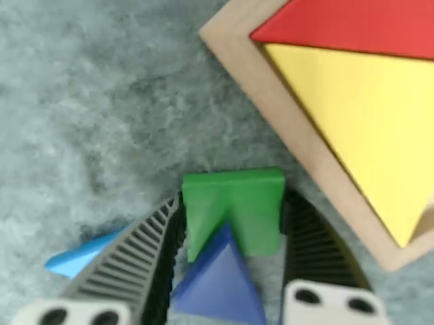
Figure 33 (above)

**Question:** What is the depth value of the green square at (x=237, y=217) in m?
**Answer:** 0.111 meters.

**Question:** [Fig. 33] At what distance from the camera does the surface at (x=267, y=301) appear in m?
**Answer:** 0.139 meters.

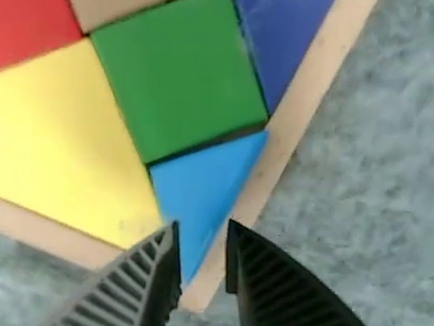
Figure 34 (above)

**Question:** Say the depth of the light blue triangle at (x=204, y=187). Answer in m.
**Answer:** 0.130 meters.

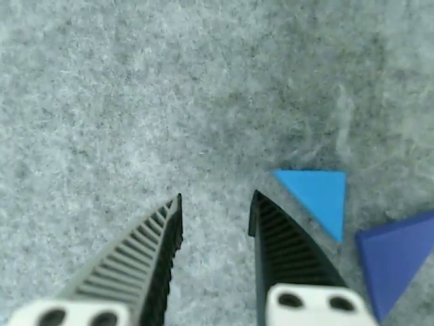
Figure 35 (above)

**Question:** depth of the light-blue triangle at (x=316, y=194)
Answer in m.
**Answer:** 0.140 meters.

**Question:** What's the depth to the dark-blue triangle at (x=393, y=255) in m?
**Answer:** 0.143 meters.

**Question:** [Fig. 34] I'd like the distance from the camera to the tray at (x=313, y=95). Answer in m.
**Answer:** 0.123 meters.

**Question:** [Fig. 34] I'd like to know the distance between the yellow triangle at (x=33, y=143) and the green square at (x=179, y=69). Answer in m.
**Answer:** 0.043 meters.

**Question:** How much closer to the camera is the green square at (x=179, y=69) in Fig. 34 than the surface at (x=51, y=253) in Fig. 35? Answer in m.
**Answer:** 0.030 meters.

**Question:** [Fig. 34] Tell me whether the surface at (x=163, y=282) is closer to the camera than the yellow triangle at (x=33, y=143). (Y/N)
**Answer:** Y.

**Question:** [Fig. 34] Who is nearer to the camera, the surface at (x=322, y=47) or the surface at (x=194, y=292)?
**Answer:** The surface at (x=322, y=47).

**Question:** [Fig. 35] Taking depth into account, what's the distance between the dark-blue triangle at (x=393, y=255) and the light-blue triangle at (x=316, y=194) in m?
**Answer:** 0.047 meters.

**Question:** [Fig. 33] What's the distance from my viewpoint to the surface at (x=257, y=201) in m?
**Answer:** 0.109 meters.

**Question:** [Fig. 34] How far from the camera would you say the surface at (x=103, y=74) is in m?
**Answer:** 0.121 meters.

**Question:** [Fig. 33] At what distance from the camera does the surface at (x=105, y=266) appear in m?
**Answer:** 0.086 meters.

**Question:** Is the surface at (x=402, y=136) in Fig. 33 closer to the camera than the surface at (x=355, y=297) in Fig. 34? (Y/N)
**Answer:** Y.

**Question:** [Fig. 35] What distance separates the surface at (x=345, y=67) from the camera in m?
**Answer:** 0.140 meters.

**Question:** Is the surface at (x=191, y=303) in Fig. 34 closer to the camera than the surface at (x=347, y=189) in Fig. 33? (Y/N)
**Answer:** N.

